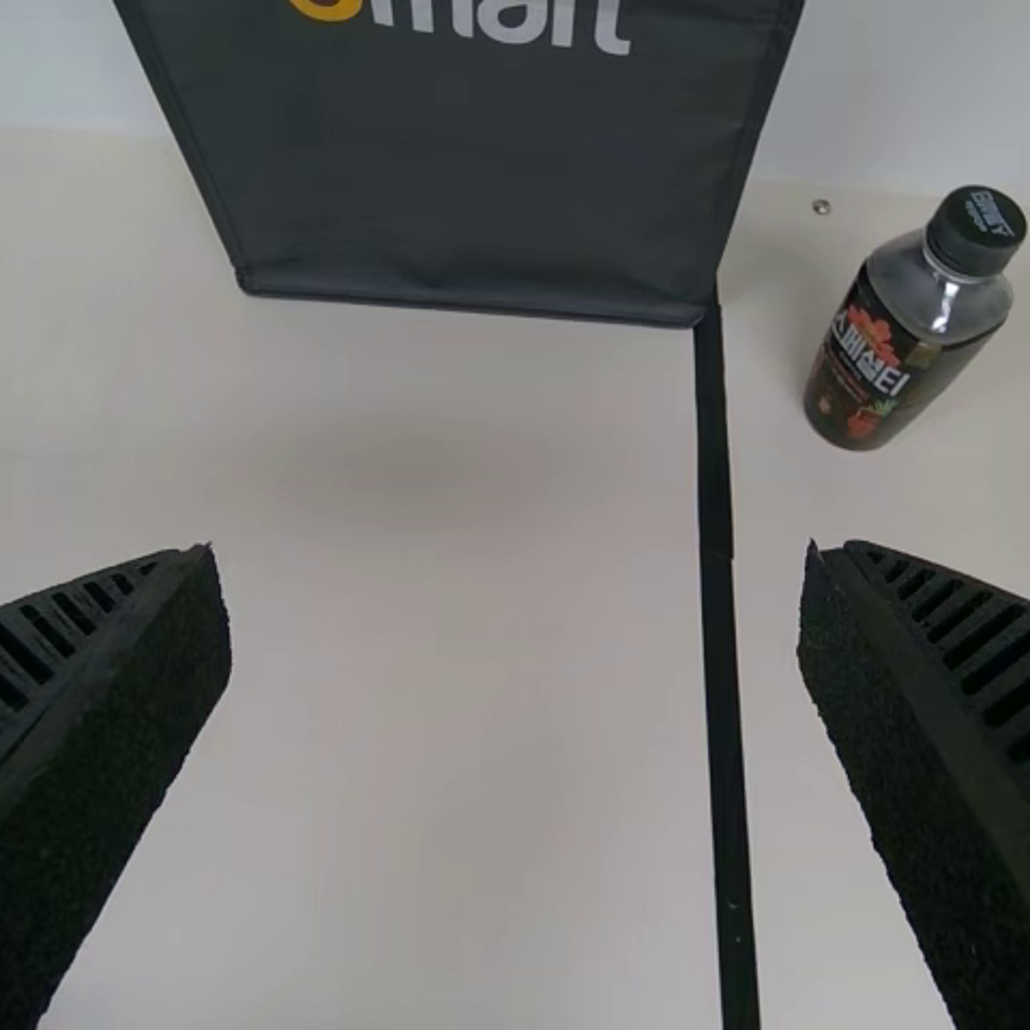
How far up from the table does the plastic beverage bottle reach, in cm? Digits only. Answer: 16.3
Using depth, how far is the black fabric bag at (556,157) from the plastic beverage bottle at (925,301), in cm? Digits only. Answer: 19.6
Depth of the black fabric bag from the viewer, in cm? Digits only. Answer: 42.8
